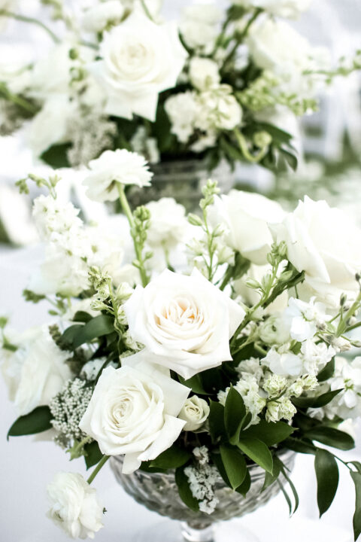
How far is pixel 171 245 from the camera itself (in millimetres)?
1069

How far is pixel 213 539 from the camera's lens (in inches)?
41.7

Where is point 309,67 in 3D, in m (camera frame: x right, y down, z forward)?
(0.19, -0.29, 1.27)

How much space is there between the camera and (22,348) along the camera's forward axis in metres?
0.95

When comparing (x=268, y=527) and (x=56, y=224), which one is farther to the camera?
(x=268, y=527)

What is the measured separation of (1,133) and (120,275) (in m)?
0.55

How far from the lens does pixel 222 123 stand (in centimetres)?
122

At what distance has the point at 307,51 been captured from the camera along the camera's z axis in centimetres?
128

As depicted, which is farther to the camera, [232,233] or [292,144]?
[292,144]

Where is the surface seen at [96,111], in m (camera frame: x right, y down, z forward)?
(-0.12, -0.22, 1.24)

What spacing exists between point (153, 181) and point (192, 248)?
50 centimetres

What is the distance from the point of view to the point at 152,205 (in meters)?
1.06

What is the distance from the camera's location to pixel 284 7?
1186 mm

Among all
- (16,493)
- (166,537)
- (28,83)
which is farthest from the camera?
(16,493)

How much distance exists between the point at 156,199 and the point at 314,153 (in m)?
4.77

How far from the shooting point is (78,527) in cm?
79

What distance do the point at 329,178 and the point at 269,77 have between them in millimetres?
4174

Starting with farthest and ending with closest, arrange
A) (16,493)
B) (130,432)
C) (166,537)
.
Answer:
(16,493), (166,537), (130,432)

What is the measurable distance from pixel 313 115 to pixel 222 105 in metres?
5.30

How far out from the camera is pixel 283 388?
0.78 metres

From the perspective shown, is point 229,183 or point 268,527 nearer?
point 268,527

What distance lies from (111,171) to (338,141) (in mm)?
5634

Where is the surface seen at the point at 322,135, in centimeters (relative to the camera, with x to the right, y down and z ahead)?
(106, -101, 659)
